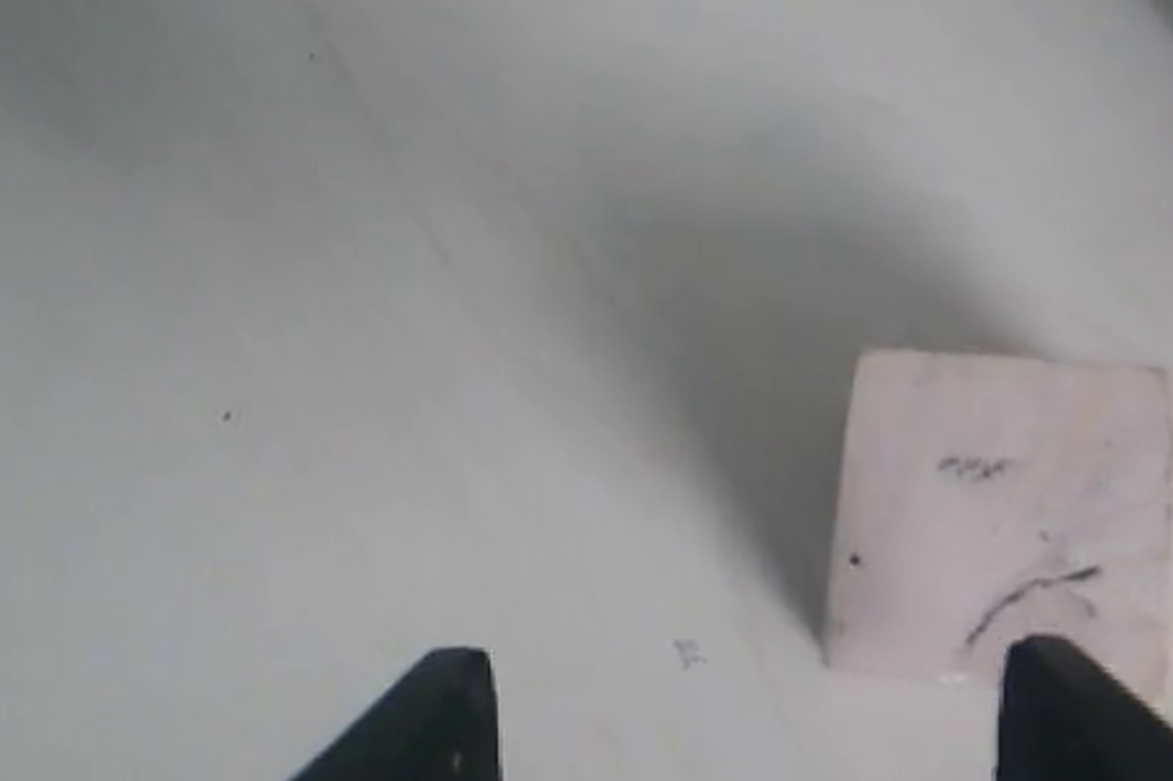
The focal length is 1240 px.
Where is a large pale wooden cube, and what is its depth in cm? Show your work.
Position in the image: (1004, 486)
Edge pixels: (841, 507), (1168, 534)
Size in pixels = √((1168 − 841)² + (534 − 507)²) = 328 px
Actual size ≈ 3.9 cm
Distance from the camera = focal length × actual size / size in pixels = 1240 × 3.9 / 328 = 14.7 cm
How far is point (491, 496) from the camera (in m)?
0.206
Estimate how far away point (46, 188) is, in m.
0.232
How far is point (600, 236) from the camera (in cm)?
21.4
